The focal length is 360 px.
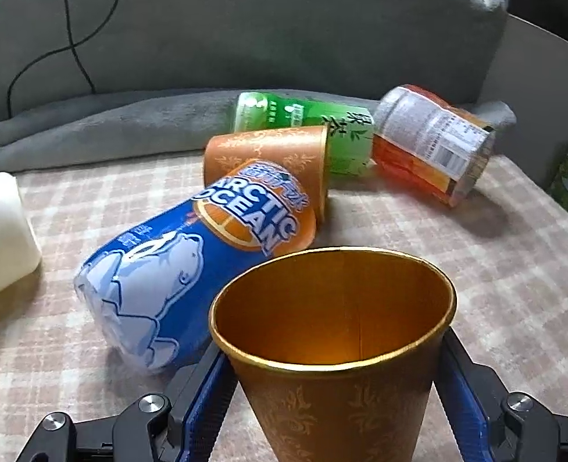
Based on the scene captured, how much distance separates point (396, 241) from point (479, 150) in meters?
0.101

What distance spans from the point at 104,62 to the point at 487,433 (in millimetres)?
393

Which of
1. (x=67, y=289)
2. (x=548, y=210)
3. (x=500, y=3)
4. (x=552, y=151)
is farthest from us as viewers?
(x=552, y=151)

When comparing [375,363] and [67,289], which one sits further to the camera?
[67,289]

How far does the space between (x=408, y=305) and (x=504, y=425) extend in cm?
6.0

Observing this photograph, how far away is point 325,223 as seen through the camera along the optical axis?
266mm

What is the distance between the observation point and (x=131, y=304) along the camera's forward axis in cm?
13.1

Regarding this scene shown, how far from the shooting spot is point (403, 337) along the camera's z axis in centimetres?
12.3

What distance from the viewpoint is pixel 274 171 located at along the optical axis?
0.196 metres

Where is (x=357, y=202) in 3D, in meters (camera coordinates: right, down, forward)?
(0.060, -0.023, 0.289)

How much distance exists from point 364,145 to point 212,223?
0.172m

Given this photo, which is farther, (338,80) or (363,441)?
(338,80)

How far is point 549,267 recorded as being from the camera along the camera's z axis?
0.779 ft

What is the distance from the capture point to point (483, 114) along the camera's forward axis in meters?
0.375

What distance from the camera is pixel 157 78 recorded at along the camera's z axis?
0.327 meters

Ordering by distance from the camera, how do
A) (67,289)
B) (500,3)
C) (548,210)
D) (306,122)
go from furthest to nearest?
(500,3) > (548,210) > (306,122) > (67,289)

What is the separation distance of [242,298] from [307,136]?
0.139 meters

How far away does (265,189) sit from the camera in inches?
7.38

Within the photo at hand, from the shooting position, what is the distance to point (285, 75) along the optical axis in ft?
1.176

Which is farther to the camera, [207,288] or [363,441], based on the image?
[207,288]

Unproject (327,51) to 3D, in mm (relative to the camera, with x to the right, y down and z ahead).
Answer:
(41, -193, 349)

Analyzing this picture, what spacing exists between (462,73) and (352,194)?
0.263 metres

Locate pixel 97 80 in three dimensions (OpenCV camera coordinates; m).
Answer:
(-0.195, -0.152, 0.308)
